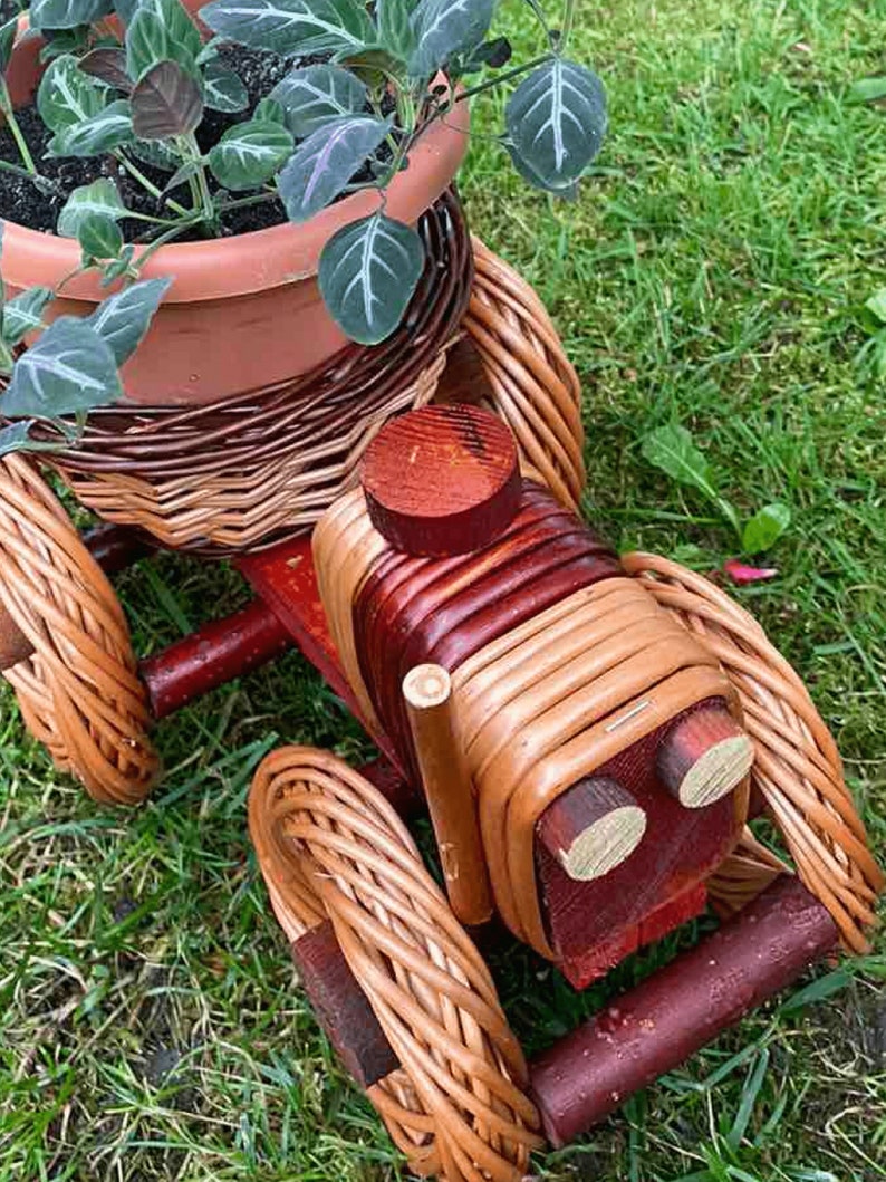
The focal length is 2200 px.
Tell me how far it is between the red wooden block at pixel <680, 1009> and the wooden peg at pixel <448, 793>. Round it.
Looks like 15 centimetres.

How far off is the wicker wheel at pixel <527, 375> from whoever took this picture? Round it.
Roughly 95 centimetres.

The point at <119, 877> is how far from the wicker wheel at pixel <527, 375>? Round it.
Looks like 31 centimetres.

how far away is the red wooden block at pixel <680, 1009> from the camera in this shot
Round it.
About 85 centimetres from the camera.

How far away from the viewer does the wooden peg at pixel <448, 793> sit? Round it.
Around 77 centimetres.

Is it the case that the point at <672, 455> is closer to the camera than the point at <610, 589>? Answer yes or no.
No.

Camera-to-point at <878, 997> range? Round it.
Its depth is about 95 centimetres.

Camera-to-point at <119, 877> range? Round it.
I'd say 103 centimetres.

